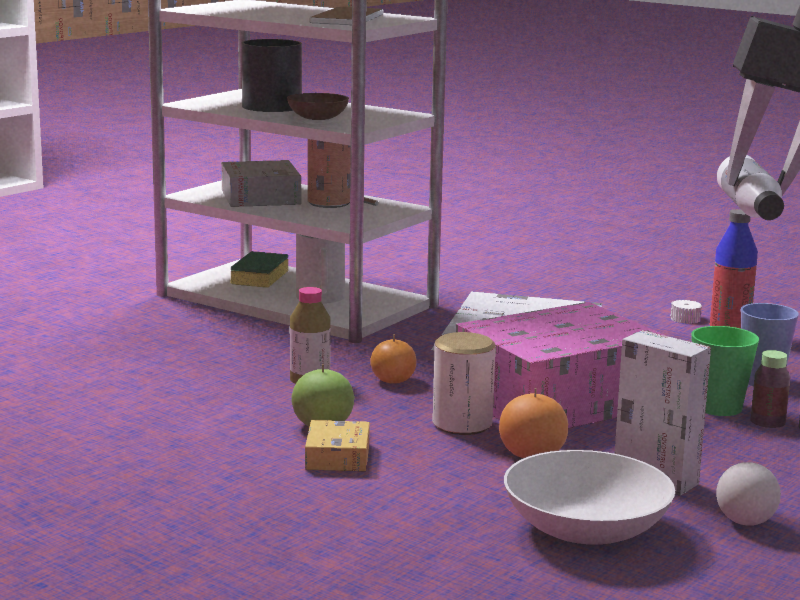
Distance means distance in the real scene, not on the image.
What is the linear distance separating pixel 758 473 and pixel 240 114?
0.985 m

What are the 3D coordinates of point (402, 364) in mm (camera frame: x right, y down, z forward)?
(3, 84, 1949)

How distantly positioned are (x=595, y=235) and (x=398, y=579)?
4.572 feet

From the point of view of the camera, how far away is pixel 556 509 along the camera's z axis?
5.263ft

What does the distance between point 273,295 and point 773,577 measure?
103.2 cm

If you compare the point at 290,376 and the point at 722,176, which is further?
the point at 290,376

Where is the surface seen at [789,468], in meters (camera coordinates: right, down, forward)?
(0.454, 0.196, 1.735)

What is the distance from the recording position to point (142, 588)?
1.428m

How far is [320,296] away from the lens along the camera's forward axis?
194.8cm

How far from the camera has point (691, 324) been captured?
2.247 m

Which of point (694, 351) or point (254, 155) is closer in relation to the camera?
point (694, 351)

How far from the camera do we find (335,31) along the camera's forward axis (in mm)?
2032

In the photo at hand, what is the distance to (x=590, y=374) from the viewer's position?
1.833 m

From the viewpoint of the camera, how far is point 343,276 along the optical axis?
7.453 feet

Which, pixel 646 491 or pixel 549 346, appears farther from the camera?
pixel 549 346

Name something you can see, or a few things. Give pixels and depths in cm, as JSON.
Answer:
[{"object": "gear", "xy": [686, 311], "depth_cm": 224.6}]

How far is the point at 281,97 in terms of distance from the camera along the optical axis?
7.245 feet

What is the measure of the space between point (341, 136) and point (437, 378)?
1.424ft
